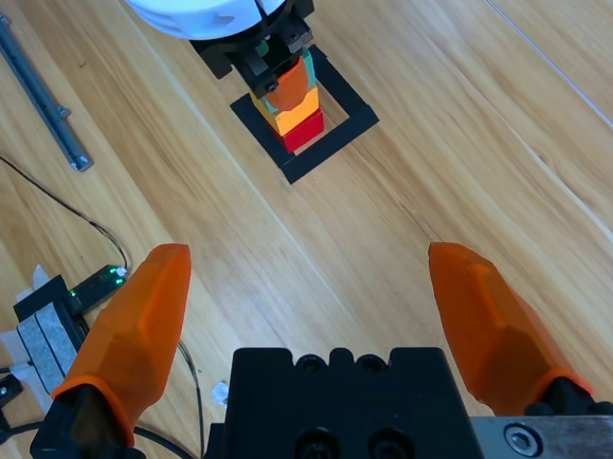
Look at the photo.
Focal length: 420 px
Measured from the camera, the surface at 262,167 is three hundred ninety millimetres away.
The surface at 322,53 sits four hundred five millimetres from the camera.
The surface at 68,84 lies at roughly four hundred twenty-one millimetres from the camera.
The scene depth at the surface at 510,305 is one hundred eight millimetres.
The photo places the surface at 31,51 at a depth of four hundred thirty-two millimetres.
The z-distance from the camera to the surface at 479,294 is one hundred fourteen millimetres.
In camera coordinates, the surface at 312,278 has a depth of three hundred sixty-eight millimetres.
